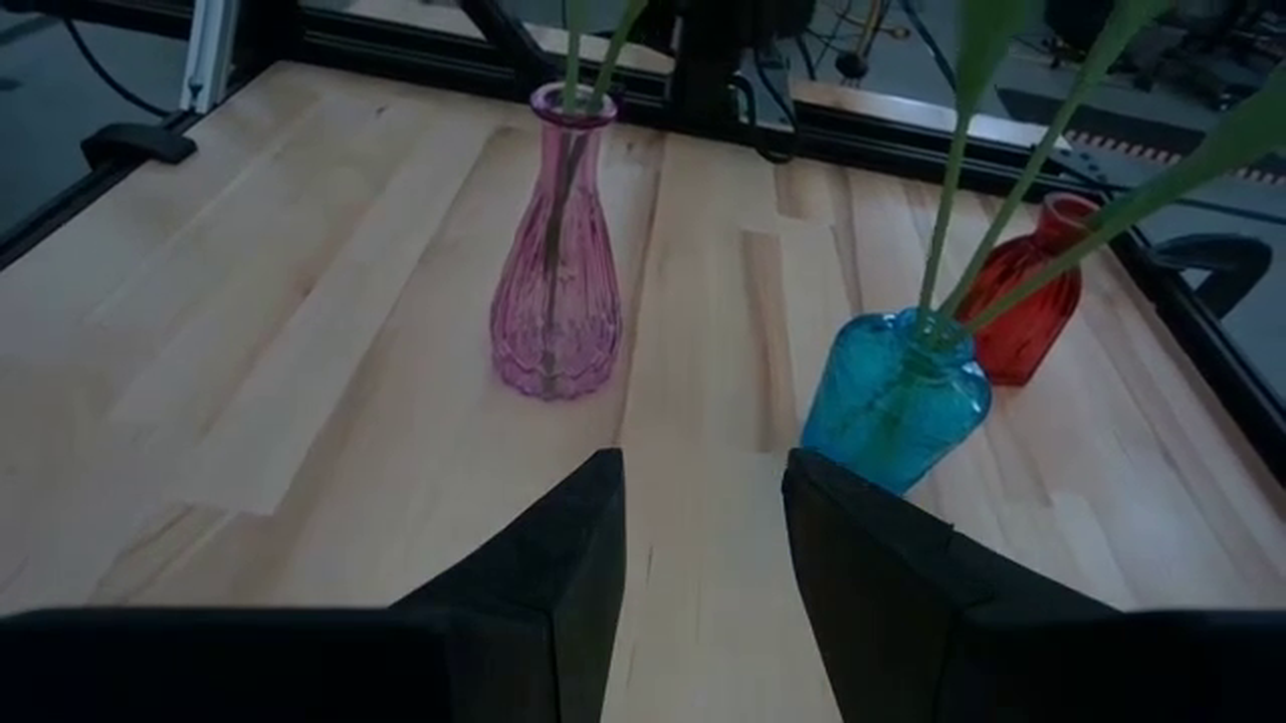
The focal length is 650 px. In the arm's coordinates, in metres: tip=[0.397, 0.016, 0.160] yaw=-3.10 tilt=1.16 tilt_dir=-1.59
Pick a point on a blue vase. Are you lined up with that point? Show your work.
Blue vase: pixel (897, 402)
Where the gripper would land, going straight down: below the picture
Offset right in the picture ~ 0.104 m
Offset up in the picture ~ 0.114 m
Picture right, in the arm's axes = (cos(yaw), sin(yaw)) = (cos(-3.10), sin(-3.10)) = (-0.999, -0.042)
Picture up, in the arm's axes = (-sin(yaw), cos(yaw)) = (0.042, -0.999)
Move = offset right * picture right + offset up * picture up = 0.104 * (-0.999, -0.042) + 0.114 * (0.042, -0.999) = (-0.099, -0.118) m
Goal = tip + move = (0.397, 0.016) + (-0.099, -0.118) = (0.298, -0.102) m
Distance to move = sqrt((-0.099)**2 + (-0.118)**2) = 0.154 m
Lined up (within 0.02 m)? 0.154 >= 0.02, so no
